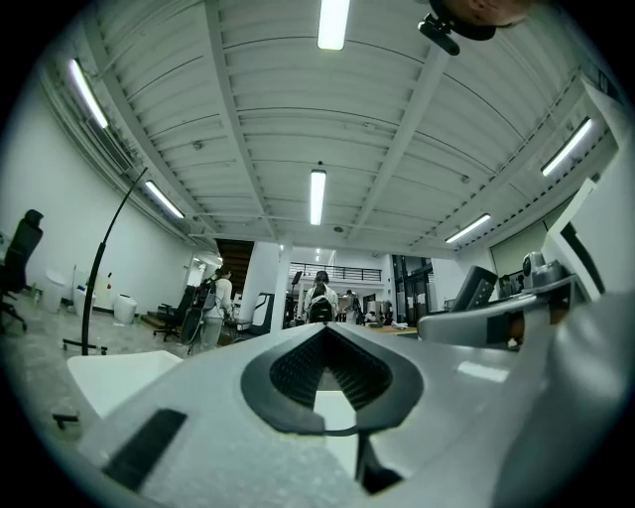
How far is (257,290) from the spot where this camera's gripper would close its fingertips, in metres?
4.038

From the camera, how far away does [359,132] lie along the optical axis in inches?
56.38

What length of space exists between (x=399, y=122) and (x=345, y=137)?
63.7 centimetres

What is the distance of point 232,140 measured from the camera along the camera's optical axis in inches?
54.21

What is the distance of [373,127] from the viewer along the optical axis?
4.422ft

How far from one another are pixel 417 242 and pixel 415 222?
3.465 feet

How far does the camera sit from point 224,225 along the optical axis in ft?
11.786

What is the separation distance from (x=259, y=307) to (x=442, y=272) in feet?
20.241

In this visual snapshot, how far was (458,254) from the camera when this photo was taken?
4.021m

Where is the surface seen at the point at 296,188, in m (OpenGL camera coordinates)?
(-0.430, 1.056, -2.356)

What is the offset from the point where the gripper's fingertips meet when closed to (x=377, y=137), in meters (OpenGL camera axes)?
(0.643, 1.400, -1.347)

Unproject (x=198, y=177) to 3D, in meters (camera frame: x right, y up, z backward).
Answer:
(-2.178, 1.320, -2.050)

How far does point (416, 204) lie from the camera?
2453mm

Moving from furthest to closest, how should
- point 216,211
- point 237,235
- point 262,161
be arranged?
point 237,235
point 216,211
point 262,161

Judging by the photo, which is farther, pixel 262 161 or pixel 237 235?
pixel 237 235

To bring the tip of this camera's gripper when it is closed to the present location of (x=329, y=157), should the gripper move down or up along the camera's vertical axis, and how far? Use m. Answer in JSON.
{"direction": "up", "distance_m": 1.305}

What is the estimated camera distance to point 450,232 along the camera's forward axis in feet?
10.184

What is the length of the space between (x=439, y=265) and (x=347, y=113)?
5919 mm

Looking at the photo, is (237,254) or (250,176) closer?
(250,176)

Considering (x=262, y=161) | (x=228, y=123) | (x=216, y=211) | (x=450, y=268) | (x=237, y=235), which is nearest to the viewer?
(x=228, y=123)

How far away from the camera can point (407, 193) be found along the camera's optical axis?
2.254m

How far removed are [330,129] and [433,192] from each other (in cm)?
195.7

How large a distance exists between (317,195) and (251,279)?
2648 mm

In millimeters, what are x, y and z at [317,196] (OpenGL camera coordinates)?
(-74, 789, -2085)

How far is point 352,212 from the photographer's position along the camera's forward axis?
286.9 cm

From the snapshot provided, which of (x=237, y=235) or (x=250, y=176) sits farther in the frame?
(x=237, y=235)

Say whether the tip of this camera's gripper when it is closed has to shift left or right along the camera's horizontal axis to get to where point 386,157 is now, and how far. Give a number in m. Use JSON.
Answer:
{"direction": "right", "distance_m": 0.818}
